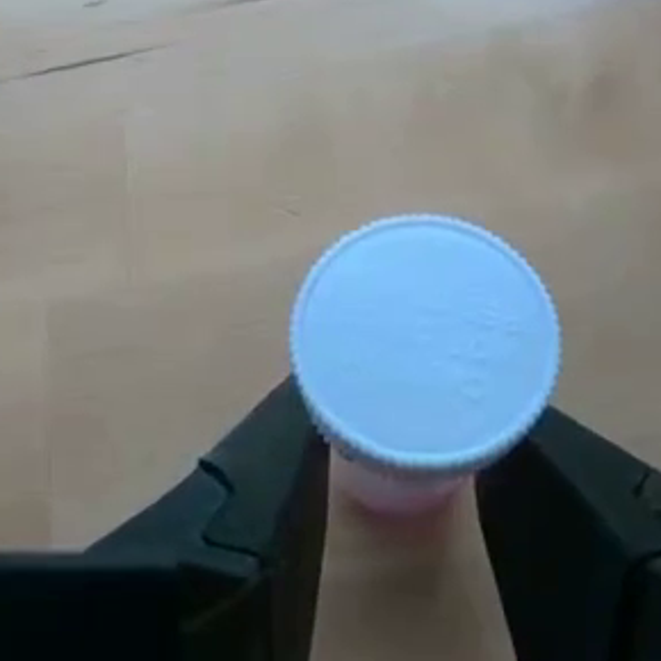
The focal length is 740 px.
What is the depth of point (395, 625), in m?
0.119
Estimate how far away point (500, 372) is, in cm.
6.9
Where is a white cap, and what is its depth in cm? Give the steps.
Position in the image: (422, 322)
Opposite edges: (290, 344), (559, 344)
Apparent size = 559 - 290 = 269 px
Physical size: about 2.6 cm
Distance from the camera = focal length * physical size / apparent size = 740 * 2.6 / 269 = 7.2 cm
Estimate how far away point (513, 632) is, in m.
0.087
